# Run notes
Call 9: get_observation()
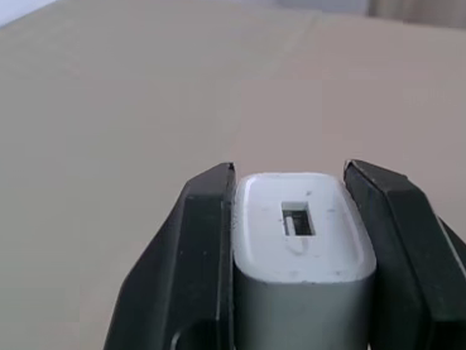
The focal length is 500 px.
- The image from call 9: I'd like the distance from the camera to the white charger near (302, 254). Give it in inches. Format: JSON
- {"value_in": 2.9}
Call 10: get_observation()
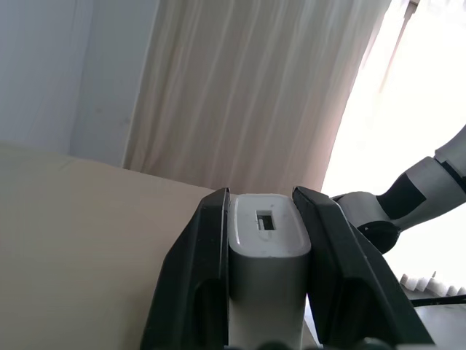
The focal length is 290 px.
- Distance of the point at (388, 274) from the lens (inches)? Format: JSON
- {"value_in": 2.4}
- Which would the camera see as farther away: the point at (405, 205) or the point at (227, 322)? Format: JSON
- {"value": "point at (405, 205)"}
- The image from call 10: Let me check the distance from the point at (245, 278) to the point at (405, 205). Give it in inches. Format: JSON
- {"value_in": 13.1}
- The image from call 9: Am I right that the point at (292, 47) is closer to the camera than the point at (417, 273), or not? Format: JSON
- {"value": false}
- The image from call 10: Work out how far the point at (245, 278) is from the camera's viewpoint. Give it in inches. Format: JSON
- {"value_in": 2.8}
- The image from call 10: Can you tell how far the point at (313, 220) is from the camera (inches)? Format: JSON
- {"value_in": 3.0}
